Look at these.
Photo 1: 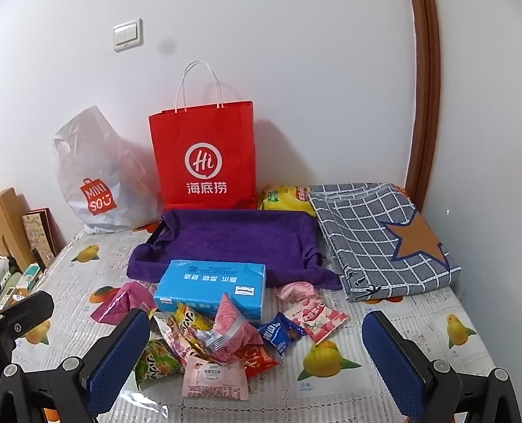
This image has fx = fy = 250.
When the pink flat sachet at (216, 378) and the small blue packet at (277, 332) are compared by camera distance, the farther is the small blue packet.
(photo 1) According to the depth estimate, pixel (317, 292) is 365 millimeters from the camera.
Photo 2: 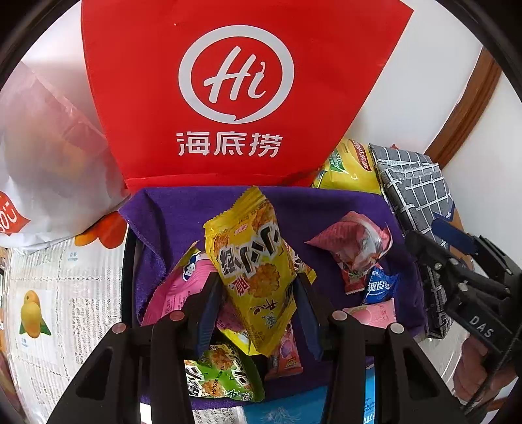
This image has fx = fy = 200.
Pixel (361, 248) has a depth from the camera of 162 millimeters.
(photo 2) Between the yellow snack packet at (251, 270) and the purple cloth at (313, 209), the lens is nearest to the yellow snack packet.
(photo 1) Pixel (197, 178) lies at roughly 556 millimeters from the camera.
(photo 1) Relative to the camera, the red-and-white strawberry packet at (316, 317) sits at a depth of 325 millimeters.
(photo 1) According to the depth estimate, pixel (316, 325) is 313 millimeters from the camera.
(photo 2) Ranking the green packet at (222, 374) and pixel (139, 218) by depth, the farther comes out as pixel (139, 218).
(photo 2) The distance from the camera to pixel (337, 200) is 246 millimeters.
